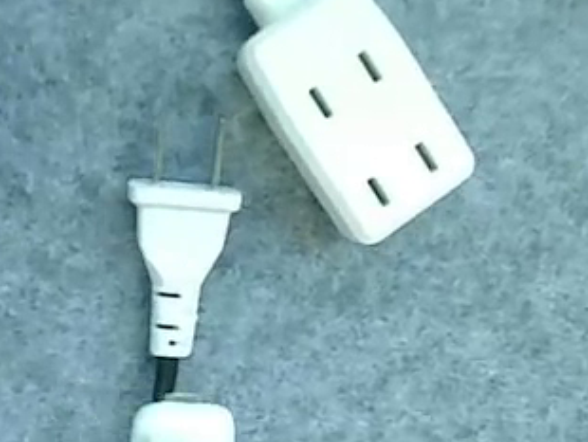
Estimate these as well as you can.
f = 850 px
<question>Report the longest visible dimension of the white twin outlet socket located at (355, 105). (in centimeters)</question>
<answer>About 5.0 centimeters.</answer>
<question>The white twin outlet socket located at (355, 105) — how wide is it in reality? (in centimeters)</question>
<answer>About 3.1 centimeters.</answer>
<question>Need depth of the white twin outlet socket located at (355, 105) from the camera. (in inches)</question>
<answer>About 6.8 inches.</answer>
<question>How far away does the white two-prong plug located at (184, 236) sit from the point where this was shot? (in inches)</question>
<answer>About 7.3 inches.</answer>
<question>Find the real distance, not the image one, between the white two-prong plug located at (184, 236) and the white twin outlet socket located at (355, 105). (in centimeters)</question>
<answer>About 4.5 centimeters.</answer>
